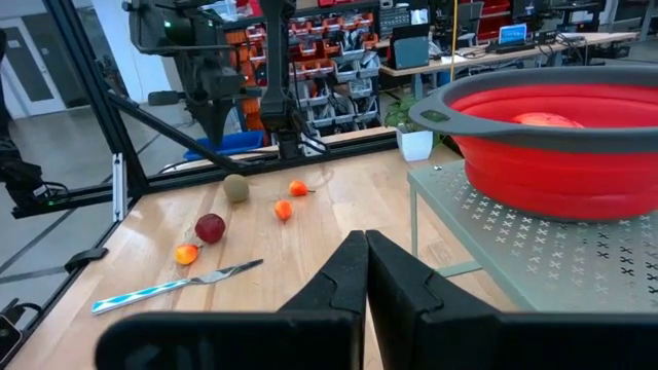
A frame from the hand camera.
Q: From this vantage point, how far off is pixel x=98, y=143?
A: roughly 3795 millimetres
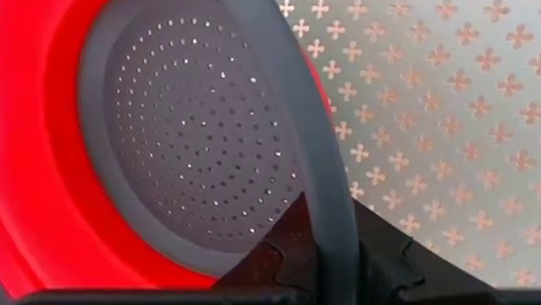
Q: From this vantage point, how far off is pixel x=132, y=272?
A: roughly 164 millimetres
